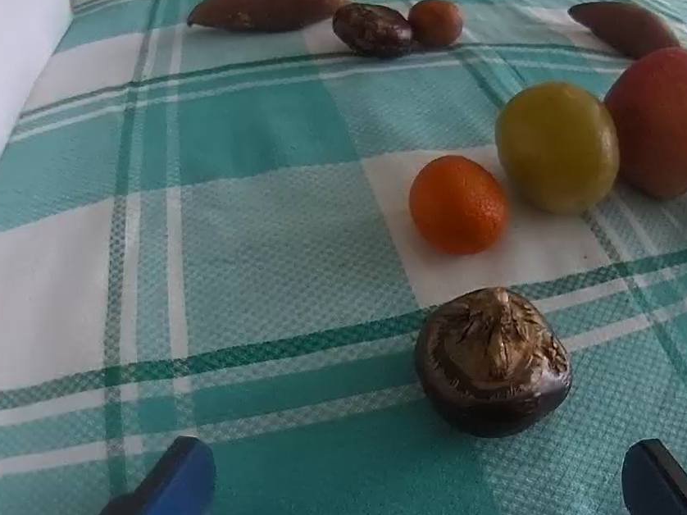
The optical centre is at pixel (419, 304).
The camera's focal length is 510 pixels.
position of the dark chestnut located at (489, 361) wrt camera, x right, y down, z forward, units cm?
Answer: (1.8, 1.5, 12.3)
